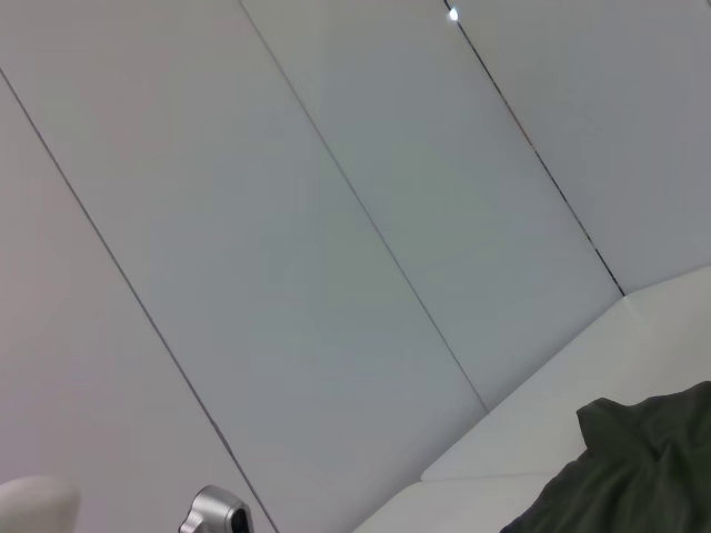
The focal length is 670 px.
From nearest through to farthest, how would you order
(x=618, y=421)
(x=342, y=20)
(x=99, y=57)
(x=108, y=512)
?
1. (x=618, y=421)
2. (x=108, y=512)
3. (x=99, y=57)
4. (x=342, y=20)

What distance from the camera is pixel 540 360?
1.175 m

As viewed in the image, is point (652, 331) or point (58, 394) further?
point (652, 331)

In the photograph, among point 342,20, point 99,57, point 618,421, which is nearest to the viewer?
point 618,421

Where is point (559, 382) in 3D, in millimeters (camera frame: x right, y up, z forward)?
(295, -169, 1009)

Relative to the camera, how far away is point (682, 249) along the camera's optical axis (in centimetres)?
115.2

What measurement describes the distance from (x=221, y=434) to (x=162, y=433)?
7.6 centimetres

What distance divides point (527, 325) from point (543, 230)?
186 millimetres

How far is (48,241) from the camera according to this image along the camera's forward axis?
867mm

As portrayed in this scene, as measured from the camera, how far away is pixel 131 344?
881 millimetres

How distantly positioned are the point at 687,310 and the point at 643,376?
21.3 centimetres

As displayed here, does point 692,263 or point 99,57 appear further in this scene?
point 692,263

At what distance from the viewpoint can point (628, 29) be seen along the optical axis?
1044 mm

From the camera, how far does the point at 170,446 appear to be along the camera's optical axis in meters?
0.869

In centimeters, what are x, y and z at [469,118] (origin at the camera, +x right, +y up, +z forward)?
(19.5, 27.2, 121.6)

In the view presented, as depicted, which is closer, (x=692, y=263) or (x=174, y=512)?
(x=174, y=512)

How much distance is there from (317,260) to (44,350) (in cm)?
39.4

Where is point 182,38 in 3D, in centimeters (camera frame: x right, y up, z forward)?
(-26.6, 34.5, 101.3)

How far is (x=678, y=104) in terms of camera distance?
41.14 inches

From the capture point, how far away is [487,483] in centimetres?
80.2

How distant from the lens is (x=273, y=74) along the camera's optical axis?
3.508 ft

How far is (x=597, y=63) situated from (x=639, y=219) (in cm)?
27.9

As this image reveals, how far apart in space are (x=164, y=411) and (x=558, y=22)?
86.1cm
